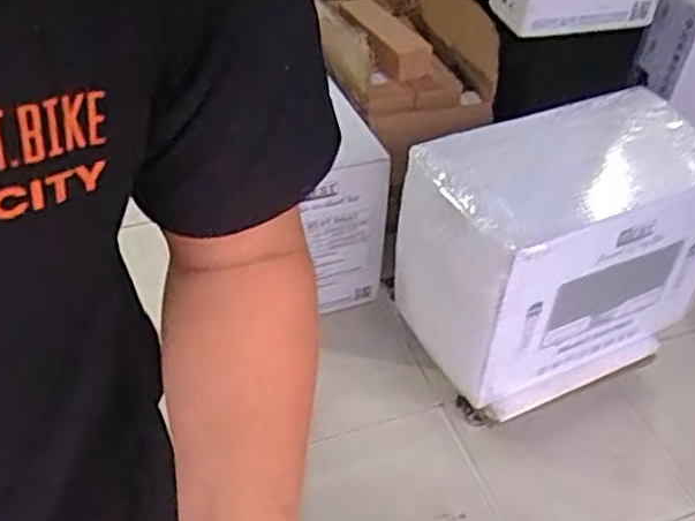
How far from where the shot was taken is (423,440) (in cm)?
154.8

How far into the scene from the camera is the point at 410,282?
4.911ft

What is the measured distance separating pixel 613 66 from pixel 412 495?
1.050 m

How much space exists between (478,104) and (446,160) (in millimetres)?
581

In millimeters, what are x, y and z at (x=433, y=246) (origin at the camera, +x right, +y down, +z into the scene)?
(161, -24, 1347)

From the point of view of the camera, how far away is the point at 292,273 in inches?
16.23

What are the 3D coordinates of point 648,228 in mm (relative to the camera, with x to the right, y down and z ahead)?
(566, -57, 1361)

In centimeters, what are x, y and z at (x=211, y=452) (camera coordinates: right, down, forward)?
(-6.6, 9.4, 35.6)

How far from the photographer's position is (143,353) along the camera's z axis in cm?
43.3

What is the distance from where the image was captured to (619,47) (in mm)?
1652

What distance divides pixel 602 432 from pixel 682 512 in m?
0.217

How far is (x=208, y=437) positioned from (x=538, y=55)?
1.531 meters

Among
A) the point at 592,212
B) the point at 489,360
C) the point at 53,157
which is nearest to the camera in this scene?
the point at 53,157

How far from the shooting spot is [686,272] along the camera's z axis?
143.1 cm

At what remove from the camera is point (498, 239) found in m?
1.190

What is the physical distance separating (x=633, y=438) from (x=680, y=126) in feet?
2.143

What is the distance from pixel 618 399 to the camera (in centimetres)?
156.8

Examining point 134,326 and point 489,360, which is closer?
point 134,326

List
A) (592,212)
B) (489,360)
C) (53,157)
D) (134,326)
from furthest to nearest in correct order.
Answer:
(592,212) > (489,360) > (134,326) > (53,157)

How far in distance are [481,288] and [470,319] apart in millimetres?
77

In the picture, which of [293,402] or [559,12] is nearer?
[293,402]

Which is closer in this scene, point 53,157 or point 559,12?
point 53,157

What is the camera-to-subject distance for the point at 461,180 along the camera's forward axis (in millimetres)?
1245
